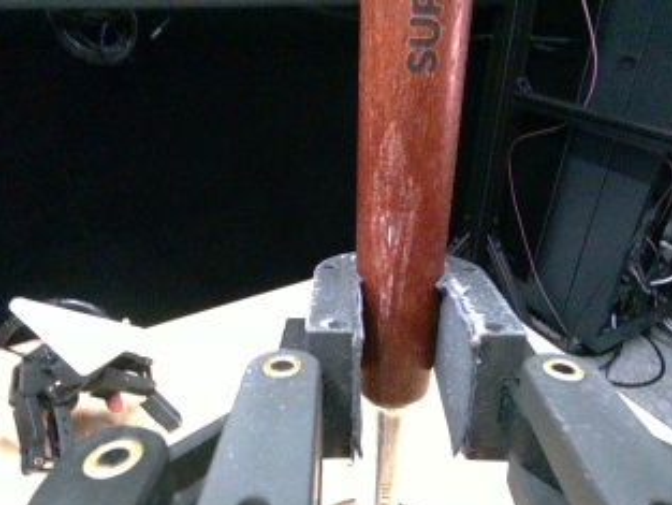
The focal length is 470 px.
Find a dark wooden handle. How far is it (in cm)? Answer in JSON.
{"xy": [415, 35], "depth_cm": 7.3}
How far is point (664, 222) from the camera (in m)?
1.445
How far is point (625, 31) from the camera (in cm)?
111.8
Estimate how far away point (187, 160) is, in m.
1.097
